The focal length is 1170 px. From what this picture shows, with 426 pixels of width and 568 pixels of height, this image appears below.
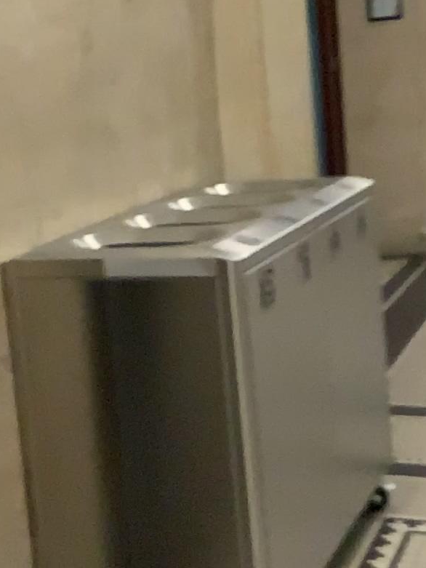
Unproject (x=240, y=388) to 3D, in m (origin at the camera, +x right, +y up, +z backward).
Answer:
(0.06, -0.22, -2.52)

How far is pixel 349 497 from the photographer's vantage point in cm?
327

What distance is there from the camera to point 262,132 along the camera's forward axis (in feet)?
13.2

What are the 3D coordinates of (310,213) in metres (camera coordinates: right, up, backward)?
(0.24, 0.17, -2.90)

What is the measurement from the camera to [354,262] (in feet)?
10.5

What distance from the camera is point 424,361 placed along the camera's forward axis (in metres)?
5.00

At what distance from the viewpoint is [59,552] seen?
9.31 ft

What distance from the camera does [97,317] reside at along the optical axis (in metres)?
2.61

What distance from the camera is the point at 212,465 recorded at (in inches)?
101

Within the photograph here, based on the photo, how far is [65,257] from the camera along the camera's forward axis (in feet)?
8.67

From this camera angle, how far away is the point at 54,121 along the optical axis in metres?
2.90
